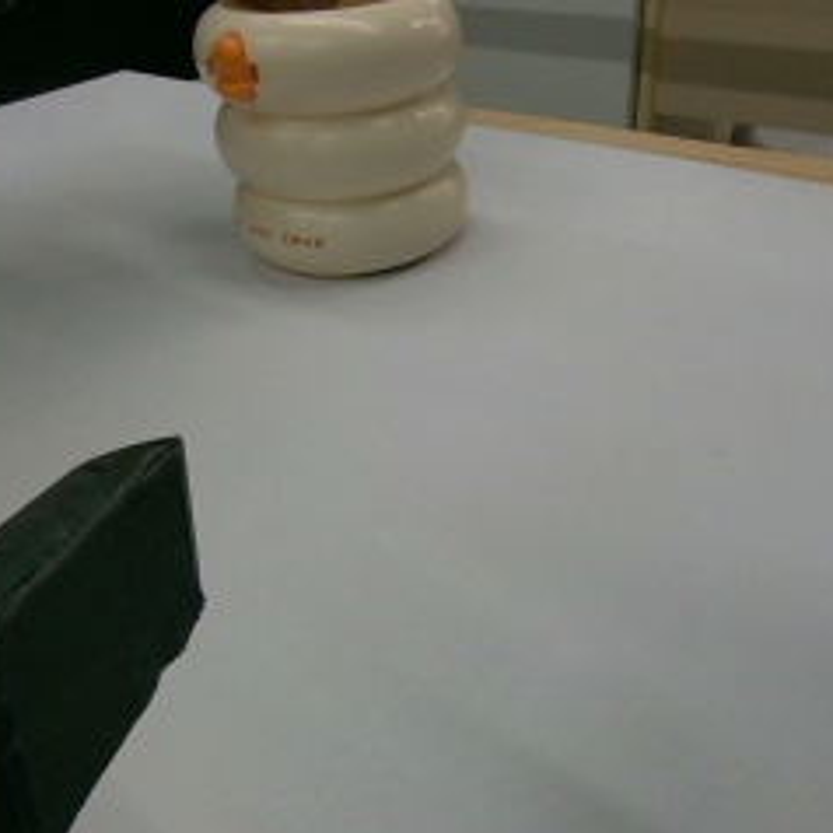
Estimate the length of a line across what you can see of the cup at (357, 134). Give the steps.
Real size ≈ 9.5 cm
Endpoints: (218, 141), (463, 130)
Size in pixels = √((463 - 218)² + (141 - 130)²) = 245 px
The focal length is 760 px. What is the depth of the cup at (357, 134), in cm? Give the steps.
Distance from the camera = focal length × real size / size in pixels = 760 × 9.5 / 245 = 29.5 cm
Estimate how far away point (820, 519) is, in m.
0.196
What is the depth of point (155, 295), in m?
0.314
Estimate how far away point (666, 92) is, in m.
1.445
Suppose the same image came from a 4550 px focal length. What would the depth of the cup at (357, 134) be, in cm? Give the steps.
Distance from the camera = focal length × real size / size in pixels = 4550 × 9.5 / 245 = 176.4 cm
